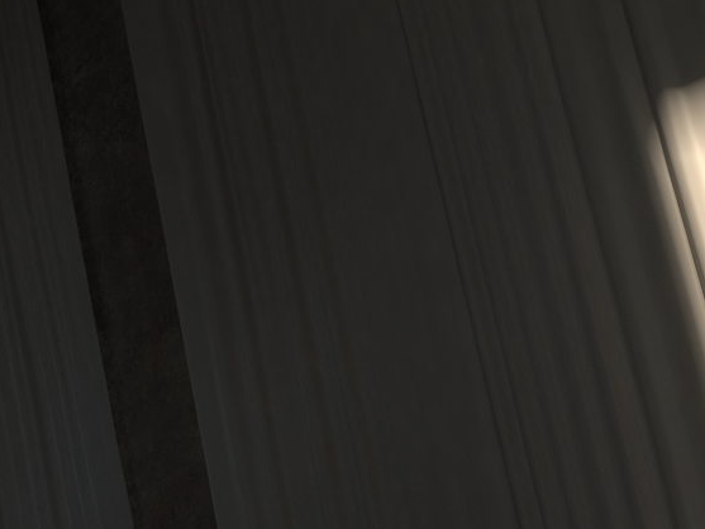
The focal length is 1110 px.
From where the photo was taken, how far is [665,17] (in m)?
7.22

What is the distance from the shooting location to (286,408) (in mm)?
8362

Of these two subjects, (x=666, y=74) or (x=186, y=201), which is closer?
(x=666, y=74)

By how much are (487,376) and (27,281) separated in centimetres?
480

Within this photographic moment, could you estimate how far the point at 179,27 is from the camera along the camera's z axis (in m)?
9.68

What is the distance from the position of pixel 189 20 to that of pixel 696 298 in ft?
16.0

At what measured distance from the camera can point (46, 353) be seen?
1003 centimetres

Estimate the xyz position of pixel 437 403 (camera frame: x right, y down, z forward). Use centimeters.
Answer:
(58, 94, 763)

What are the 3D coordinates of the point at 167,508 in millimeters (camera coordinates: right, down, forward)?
(-1536, 1997, 9119)

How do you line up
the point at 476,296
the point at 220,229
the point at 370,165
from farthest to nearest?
the point at 220,229
the point at 370,165
the point at 476,296

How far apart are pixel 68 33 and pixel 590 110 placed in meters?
5.38

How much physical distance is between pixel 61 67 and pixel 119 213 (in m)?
1.61

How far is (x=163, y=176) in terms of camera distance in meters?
9.53

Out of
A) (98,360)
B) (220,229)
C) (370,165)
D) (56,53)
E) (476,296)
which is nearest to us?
(476,296)

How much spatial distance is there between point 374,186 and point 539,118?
135cm

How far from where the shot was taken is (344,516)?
312 inches

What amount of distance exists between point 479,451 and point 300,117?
9.78ft

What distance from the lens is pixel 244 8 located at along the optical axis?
9.33 m

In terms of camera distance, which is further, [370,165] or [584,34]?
[370,165]

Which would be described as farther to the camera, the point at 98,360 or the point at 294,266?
the point at 98,360

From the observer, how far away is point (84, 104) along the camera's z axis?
34.4 feet

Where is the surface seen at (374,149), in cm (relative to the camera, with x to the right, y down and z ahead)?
(16, -80, 832)

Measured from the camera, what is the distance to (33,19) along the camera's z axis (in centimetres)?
1082
